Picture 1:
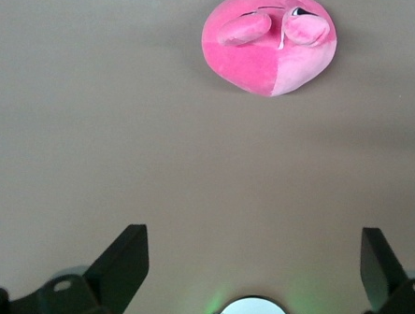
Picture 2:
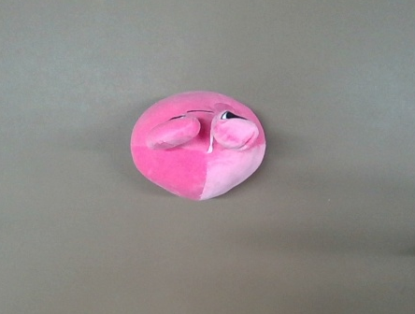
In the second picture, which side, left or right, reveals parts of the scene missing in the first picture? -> right
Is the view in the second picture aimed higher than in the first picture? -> yes
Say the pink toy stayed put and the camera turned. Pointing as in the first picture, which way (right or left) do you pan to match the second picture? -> right
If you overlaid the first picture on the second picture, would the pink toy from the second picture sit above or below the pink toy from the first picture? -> below
